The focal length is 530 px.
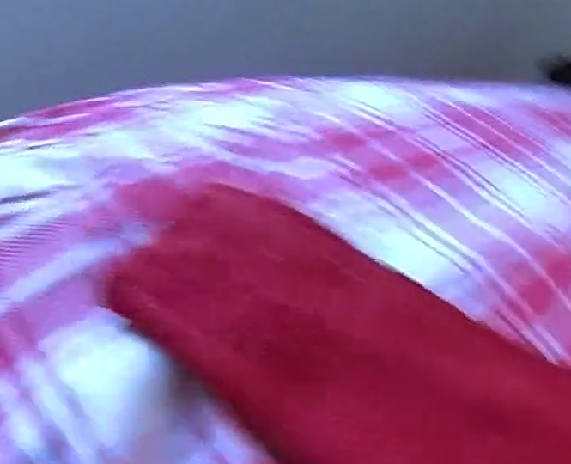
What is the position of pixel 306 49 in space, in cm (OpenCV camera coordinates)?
(4.6, -48.4, 132.4)

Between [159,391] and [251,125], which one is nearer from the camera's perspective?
[159,391]

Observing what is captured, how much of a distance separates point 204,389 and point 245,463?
0.03 meters

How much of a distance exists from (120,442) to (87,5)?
103.2 cm

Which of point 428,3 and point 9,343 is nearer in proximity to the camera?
point 9,343

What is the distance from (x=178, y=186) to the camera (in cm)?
27.5

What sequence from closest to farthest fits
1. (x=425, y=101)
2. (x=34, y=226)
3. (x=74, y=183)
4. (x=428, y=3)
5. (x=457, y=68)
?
1. (x=34, y=226)
2. (x=74, y=183)
3. (x=425, y=101)
4. (x=428, y=3)
5. (x=457, y=68)

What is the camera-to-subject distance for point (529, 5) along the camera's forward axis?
1.72m

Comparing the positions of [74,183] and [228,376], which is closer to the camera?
[228,376]

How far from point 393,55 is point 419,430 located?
1503mm

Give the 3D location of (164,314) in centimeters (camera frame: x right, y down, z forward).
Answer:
(-4.4, 2.9, 18.4)

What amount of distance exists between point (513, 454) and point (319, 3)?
128.5 centimetres

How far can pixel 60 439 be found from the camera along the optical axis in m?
0.15

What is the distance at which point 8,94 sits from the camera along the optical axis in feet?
3.12

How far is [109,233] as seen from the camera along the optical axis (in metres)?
0.23

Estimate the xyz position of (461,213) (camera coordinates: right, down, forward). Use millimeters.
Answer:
(112, -15, 325)

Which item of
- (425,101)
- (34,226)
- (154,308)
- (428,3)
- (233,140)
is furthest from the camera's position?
(428,3)

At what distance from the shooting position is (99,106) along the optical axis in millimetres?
361

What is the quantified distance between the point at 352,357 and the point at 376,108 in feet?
1.03

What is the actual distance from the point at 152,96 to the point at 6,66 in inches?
29.32

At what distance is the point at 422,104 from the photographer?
19.77 inches

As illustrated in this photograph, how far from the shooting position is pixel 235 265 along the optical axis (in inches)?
8.32

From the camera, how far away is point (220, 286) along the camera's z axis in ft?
0.66
